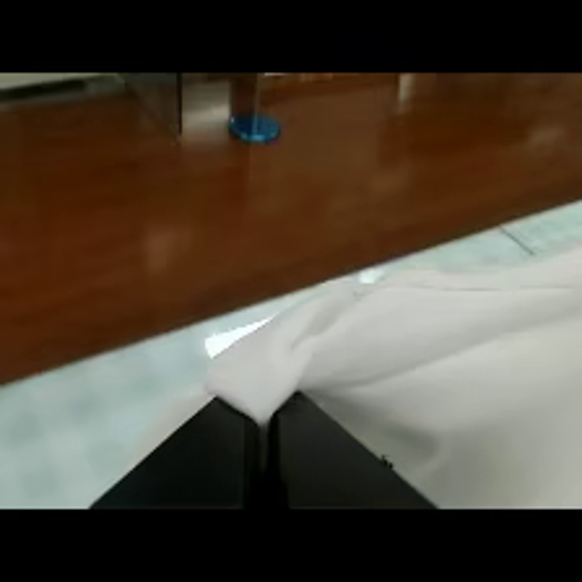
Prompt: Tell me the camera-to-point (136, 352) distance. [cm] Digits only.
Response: 85.5

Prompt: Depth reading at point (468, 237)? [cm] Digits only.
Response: 111.8

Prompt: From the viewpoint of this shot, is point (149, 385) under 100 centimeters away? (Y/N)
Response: Y.

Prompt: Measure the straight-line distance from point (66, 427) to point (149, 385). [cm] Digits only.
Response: 11.5

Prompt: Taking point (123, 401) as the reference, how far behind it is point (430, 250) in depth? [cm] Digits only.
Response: 28.7

